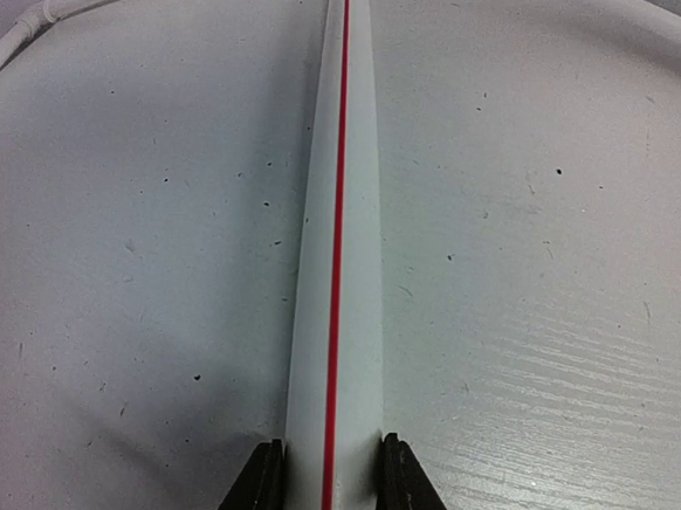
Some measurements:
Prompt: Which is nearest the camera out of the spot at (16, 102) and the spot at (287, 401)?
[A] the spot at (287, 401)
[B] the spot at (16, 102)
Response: A

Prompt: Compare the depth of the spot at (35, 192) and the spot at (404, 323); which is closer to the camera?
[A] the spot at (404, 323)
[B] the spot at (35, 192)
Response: A

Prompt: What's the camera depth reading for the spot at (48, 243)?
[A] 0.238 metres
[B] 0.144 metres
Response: B

